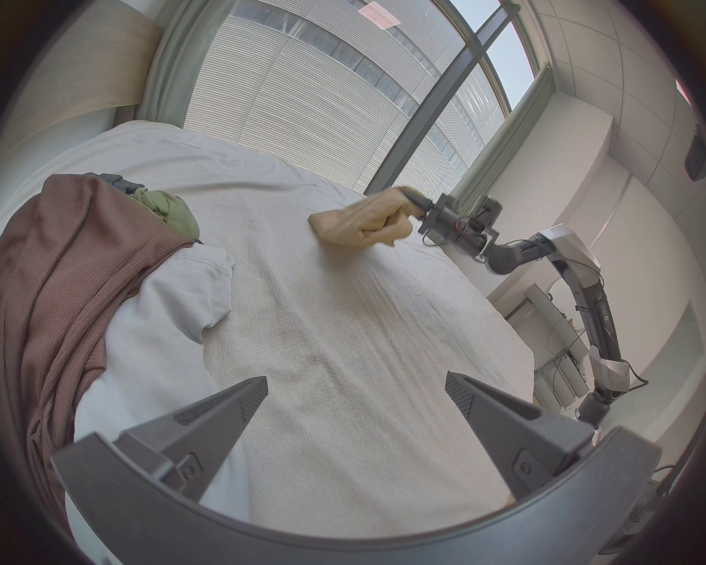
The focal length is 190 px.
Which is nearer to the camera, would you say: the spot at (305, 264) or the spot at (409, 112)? spot at (305, 264)
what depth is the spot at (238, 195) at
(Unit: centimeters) 36.2
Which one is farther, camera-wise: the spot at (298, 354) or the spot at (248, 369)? spot at (298, 354)
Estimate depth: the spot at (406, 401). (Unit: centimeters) 22.2
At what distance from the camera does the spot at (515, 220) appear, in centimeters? 143.9
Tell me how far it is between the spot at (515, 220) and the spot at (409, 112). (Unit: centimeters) 137.7
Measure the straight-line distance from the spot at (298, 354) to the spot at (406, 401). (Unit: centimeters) 15.4
